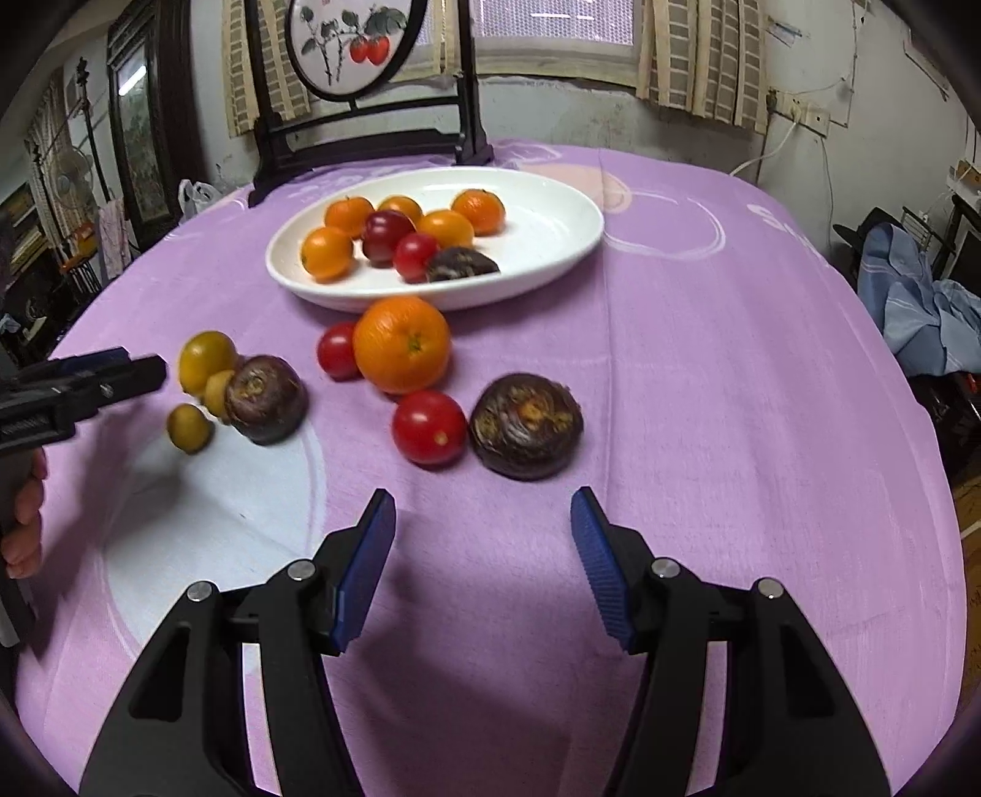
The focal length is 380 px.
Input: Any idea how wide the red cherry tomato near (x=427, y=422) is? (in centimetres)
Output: 2.9 centimetres
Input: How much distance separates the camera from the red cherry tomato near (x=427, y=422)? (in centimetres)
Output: 13.9 centimetres
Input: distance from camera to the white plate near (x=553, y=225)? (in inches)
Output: 11.0 inches
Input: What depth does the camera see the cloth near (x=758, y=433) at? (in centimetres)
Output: 14.6 centimetres
